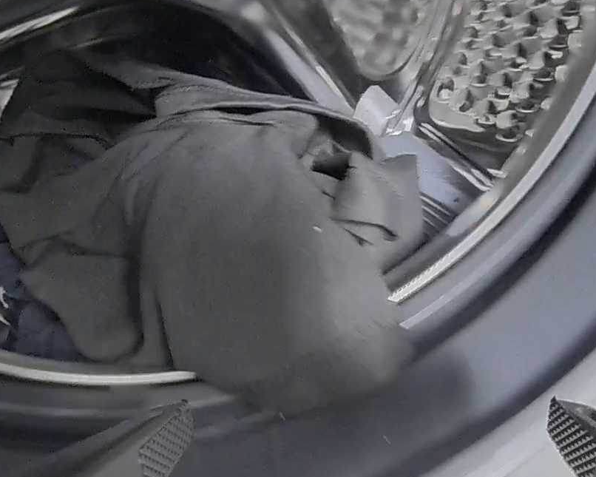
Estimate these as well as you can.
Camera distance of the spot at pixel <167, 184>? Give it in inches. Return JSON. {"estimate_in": 6.2}
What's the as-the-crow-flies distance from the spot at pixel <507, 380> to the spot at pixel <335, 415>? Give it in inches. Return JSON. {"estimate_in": 2.7}
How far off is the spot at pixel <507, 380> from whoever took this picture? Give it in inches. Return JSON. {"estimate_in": 4.8}
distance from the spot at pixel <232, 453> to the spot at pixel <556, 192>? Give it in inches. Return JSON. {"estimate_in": 6.5}
